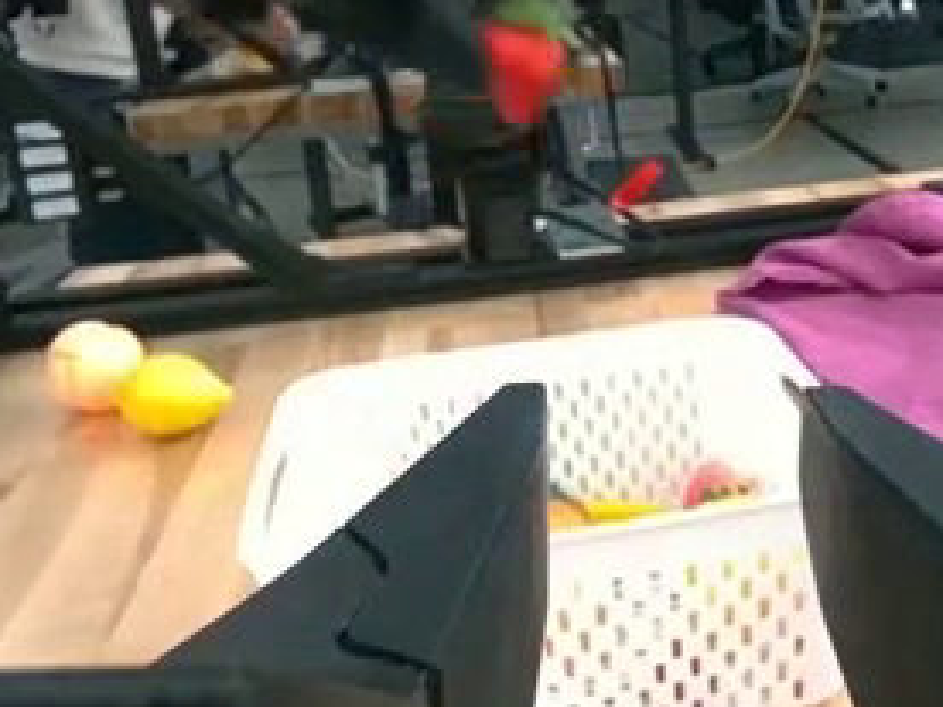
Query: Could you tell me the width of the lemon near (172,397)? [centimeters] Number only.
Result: 4.6
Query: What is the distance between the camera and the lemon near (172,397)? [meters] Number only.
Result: 0.589
